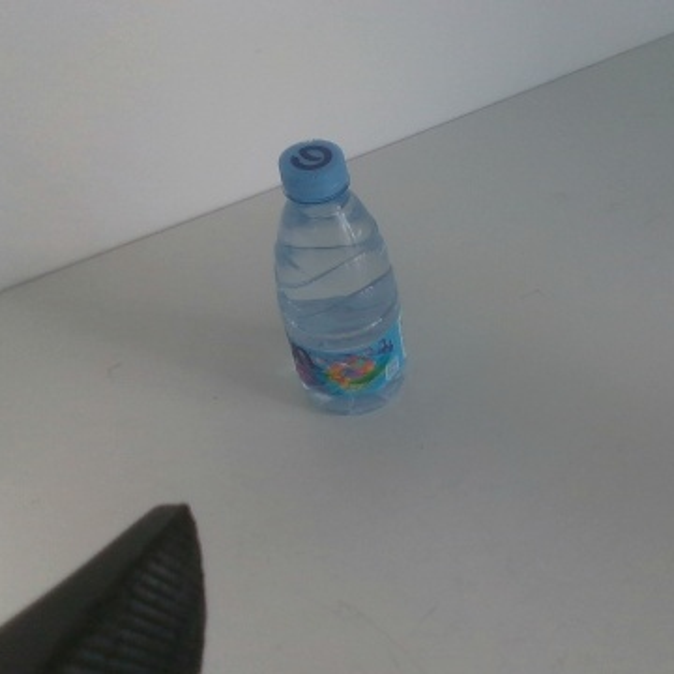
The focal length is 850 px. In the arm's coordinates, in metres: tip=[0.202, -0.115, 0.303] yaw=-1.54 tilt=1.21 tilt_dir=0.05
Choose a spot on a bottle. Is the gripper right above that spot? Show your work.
Bottle: pixel (339, 281)
Where the gripper would land: below the image
Error right in the image ~ -0.057 m
Error up in the image ~ 0.256 m
Image right, in the arm's axes = (cos(yaw), sin(yaw)) = (cos(-1.54), sin(-1.54)) = (0.031, -1.000)
Image up, in the arm's axes = (-sin(yaw), cos(yaw)) = (1.000, 0.031)
Move = error right * image right + error up * image up = -0.057 * (0.031, -1.000) + 0.256 * (1.000, 0.031) = (0.254, 0.065) m
Goal = tip + move = (0.202, -0.115) + (0.254, 0.065) = (0.456, -0.050) m
Length of the move = sqrt(0.254**2 + 0.065**2) = 0.262 m
Lined up (within 0.02 m)? 0.262 >= 0.02, so no
